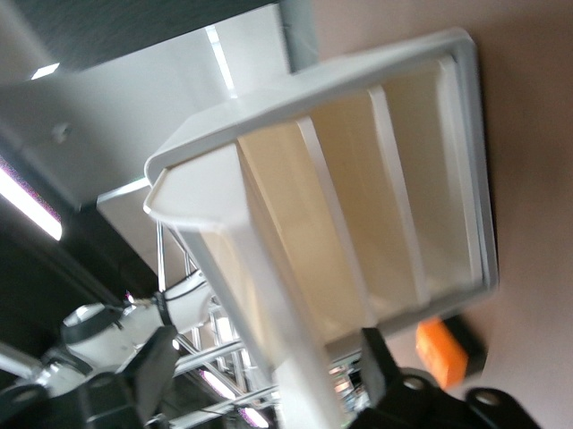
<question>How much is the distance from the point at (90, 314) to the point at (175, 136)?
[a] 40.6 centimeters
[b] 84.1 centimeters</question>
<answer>a</answer>
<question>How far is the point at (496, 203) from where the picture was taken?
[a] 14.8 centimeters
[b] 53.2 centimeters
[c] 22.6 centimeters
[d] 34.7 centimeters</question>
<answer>d</answer>
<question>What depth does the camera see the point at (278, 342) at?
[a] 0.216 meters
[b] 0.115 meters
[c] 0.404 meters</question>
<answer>a</answer>
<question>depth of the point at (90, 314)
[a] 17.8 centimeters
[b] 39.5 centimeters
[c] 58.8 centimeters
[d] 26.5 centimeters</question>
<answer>c</answer>
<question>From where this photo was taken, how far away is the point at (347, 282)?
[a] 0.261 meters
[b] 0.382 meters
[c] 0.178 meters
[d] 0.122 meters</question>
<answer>b</answer>
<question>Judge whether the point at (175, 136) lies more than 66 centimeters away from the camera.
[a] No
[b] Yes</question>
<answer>a</answer>
